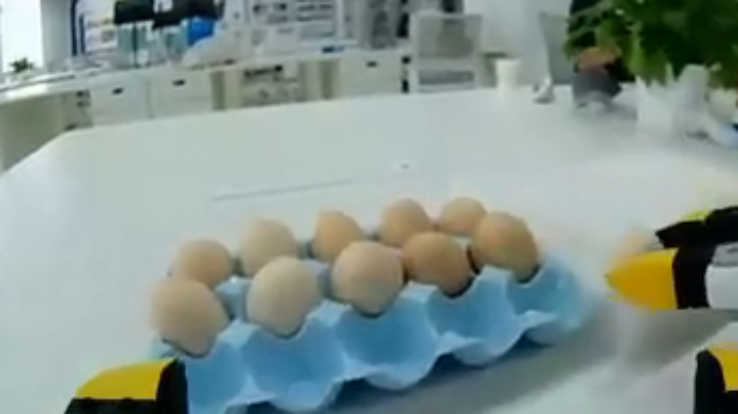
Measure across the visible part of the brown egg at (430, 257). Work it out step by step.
Actual span ≈ 4.2 cm
Endpoints: (403, 246), (470, 275)
Apparent span = sqrt((470 - 403)^2 + (275 - 246)^2) = 73 px
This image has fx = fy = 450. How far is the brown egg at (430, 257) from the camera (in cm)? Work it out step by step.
Depth = focal length * actual span / apparent span = 450 * 4.2 / 73 = 25.9 cm
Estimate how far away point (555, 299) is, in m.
0.253
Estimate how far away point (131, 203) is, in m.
0.446
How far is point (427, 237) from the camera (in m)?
0.259
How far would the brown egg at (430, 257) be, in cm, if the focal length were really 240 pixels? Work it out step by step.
Depth = focal length * actual span / apparent span = 240 * 4.2 / 73 = 13.8 cm
